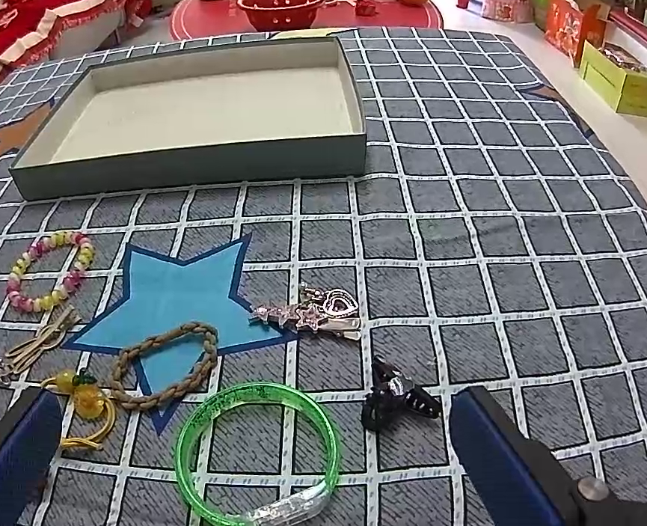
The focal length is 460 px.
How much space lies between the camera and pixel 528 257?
0.926 ft

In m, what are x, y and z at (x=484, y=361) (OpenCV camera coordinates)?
(0.087, 0.052, 0.232)

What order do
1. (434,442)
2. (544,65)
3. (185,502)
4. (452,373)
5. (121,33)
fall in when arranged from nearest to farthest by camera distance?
(185,502) < (434,442) < (452,373) < (544,65) < (121,33)

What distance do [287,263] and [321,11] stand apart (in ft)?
3.050

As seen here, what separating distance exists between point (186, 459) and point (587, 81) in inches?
85.91

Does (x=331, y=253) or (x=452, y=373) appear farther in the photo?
(x=331, y=253)

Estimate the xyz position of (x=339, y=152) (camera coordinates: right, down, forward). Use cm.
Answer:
(1.2, -7.8, 32.1)

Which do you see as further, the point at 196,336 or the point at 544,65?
the point at 544,65

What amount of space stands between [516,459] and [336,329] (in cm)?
16.7

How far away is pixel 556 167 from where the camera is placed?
348 millimetres

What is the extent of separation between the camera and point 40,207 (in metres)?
0.324

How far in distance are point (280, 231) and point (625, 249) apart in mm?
252

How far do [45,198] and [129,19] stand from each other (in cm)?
225.3

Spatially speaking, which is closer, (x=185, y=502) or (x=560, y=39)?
(x=185, y=502)

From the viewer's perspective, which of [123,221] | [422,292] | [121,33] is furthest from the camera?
[121,33]

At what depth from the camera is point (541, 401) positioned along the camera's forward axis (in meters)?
0.214

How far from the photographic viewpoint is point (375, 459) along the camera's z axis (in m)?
0.199

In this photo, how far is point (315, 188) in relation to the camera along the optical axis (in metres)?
0.329

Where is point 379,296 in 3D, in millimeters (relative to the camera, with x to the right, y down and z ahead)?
(32, 19, 262)

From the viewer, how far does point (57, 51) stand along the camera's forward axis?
1367 mm

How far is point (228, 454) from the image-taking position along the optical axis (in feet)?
0.651

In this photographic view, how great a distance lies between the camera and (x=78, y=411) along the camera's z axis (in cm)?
20.6

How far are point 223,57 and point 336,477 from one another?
0.432m
